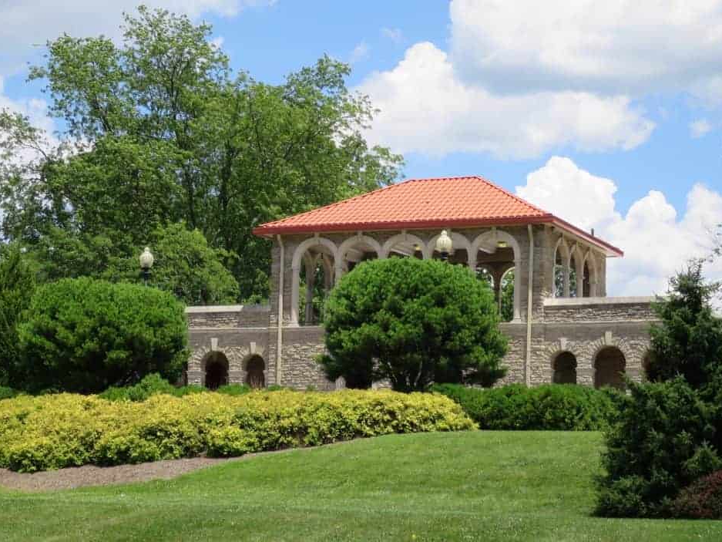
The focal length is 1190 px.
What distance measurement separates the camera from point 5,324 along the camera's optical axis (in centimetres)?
4049

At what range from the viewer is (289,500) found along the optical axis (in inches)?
698

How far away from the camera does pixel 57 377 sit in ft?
102

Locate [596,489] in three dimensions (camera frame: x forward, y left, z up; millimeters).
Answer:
(16300, -3242, -3010)

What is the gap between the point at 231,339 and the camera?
39.1 metres

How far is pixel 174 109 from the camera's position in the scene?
49.8 m

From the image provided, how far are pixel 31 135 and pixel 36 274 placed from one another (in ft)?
24.0

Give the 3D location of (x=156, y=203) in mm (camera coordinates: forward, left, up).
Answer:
(48927, 8372, 2740)

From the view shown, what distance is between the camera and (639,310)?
109 feet

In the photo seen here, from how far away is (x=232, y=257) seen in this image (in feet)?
161

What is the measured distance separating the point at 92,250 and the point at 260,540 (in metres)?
34.0

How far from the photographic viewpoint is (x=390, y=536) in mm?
13520

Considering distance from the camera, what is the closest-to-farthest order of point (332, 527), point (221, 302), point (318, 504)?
point (332, 527), point (318, 504), point (221, 302)

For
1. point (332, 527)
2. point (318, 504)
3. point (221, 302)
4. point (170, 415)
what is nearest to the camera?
point (332, 527)

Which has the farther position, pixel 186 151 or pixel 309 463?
pixel 186 151

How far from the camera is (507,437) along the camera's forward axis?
21652mm

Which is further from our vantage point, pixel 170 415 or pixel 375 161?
pixel 375 161

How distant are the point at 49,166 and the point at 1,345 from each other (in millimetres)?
11751

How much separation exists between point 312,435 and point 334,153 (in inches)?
1086

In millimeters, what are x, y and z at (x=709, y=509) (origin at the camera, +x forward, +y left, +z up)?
(14813, -4381, -2997)

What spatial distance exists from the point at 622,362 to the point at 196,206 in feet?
68.3

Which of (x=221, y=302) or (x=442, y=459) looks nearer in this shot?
(x=442, y=459)

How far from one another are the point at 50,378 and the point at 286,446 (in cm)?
1026
